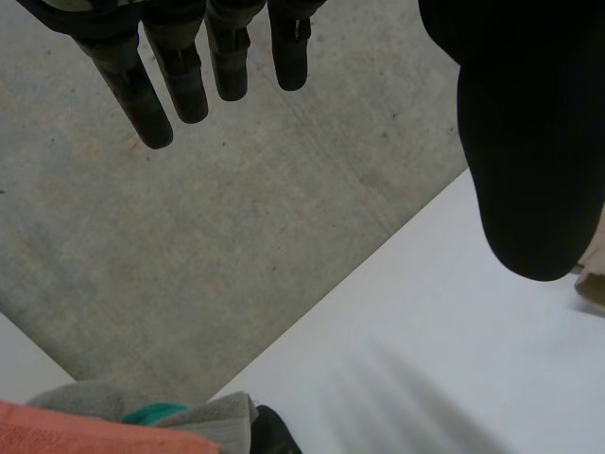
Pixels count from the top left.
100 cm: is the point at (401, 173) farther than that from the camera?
No

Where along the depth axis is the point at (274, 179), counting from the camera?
Depth: 64.2 cm.

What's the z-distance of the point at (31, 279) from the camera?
The depth is 57.8 cm.

